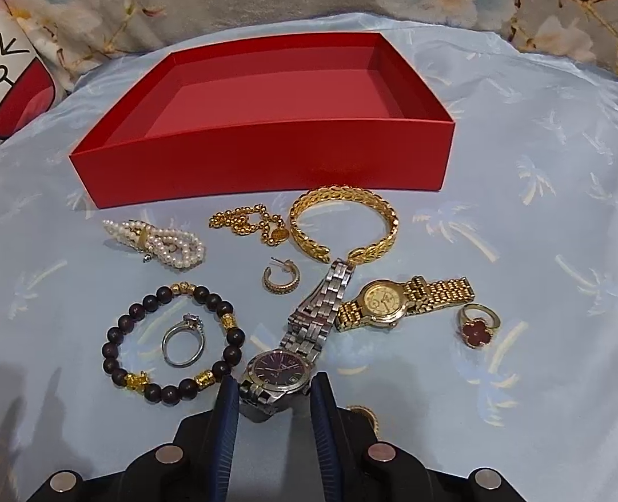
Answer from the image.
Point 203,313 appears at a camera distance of 15.9 centimetres.
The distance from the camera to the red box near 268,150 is 19.7 centimetres.
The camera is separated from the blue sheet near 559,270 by 16.9 centimetres.
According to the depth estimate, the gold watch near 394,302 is 15.2 centimetres from the camera.
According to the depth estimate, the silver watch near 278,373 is 12.2 centimetres from the camera.
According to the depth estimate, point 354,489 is 6.2 centimetres from the camera.
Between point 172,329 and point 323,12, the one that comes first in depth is point 172,329.
